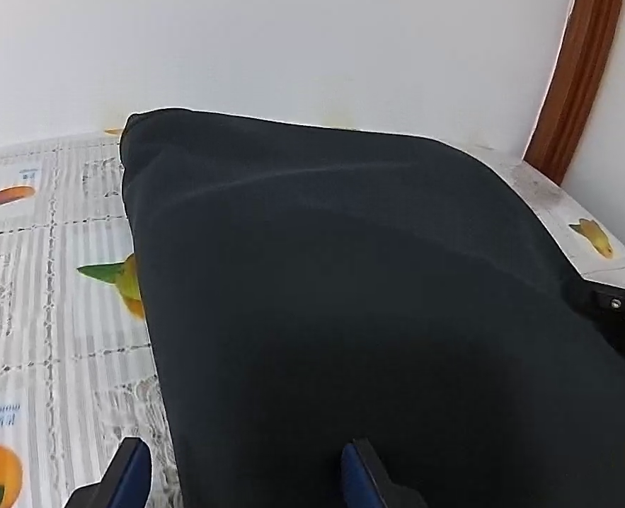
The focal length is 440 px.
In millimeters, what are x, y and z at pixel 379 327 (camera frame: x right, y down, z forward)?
(26, 28, 168)

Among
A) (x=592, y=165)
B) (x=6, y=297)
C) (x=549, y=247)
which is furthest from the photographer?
(x=592, y=165)

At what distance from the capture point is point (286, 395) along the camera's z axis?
0.449 ft

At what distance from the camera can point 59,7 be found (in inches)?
12.69

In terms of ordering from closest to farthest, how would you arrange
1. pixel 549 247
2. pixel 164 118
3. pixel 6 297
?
pixel 6 297
pixel 549 247
pixel 164 118

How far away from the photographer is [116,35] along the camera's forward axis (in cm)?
36.5

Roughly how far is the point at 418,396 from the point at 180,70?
1.322ft

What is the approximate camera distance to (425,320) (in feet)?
0.583

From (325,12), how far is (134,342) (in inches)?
16.14

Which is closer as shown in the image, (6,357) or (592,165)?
(6,357)

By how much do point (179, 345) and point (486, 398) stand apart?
4.79 inches

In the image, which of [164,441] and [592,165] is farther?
[592,165]

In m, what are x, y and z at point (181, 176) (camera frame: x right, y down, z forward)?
(-0.076, -0.048, 0.248)

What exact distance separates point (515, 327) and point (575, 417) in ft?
0.169

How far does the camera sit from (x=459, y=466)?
132 millimetres

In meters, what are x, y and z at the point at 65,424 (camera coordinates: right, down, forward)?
(-0.109, 0.073, 0.159)

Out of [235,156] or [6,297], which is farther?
[235,156]

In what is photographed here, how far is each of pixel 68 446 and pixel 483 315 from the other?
19.5cm

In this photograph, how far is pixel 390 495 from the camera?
8.5cm

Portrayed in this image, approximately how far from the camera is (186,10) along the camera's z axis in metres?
0.382

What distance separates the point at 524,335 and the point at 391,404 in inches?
3.40

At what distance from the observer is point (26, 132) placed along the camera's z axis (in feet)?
1.232

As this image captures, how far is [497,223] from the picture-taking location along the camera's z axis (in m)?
0.254
